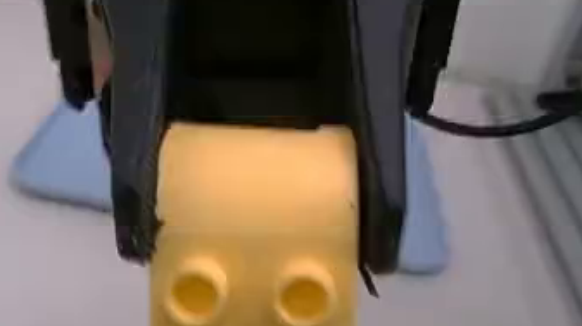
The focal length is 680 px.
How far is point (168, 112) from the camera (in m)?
0.108
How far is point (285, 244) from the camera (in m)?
0.099
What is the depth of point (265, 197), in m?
0.100
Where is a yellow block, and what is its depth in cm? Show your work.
Pixel: (256, 276)
Opposite edges: (150, 280), (356, 283)
Span in pixels = sqrt((356 - 150)**2 + (283 - 280)**2) = 206 px
Real span ~ 3.0 cm
Depth = focal length * real span / span in pixels = 680 * 3.0 / 206 = 9.9 cm
